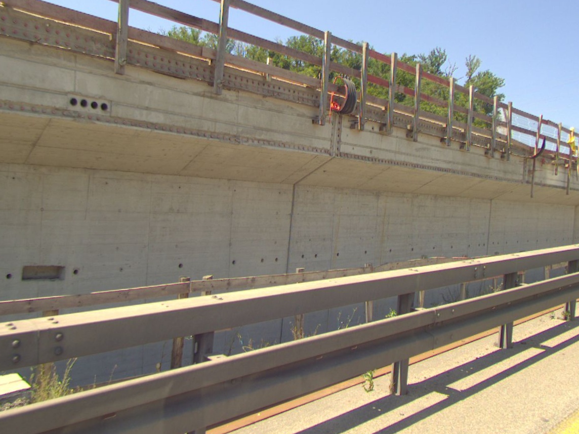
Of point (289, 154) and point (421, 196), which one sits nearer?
point (289, 154)

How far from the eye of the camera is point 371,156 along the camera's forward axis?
10.8 metres

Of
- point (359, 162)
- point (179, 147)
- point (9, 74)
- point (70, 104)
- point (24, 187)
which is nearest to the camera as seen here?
point (9, 74)

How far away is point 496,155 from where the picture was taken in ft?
49.2

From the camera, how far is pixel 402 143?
1160 centimetres

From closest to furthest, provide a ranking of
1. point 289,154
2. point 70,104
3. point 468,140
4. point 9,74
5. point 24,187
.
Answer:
1. point 9,74
2. point 70,104
3. point 24,187
4. point 289,154
5. point 468,140

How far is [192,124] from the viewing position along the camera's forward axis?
7.44 metres

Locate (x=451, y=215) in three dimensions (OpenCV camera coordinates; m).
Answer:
(4.91, -0.04, 15.72)

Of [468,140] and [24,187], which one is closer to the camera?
[24,187]

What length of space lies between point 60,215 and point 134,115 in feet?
6.07

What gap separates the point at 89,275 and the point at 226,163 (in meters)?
2.92

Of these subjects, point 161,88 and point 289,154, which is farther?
point 289,154

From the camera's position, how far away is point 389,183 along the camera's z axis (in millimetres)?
12735

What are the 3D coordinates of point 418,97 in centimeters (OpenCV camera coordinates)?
(293, -264, 1168)

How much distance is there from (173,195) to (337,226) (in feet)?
14.7

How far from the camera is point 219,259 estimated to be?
30.5 feet

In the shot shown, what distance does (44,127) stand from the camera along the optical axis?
6.16m

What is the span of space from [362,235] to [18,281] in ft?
26.0

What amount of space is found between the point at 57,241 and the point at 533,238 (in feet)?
62.0

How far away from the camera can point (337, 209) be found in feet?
38.3

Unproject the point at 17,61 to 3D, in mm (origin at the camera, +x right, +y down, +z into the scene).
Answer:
(-3210, -1762, 5654)

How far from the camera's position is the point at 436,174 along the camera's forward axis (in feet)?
43.5

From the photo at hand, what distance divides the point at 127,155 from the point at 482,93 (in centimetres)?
1050
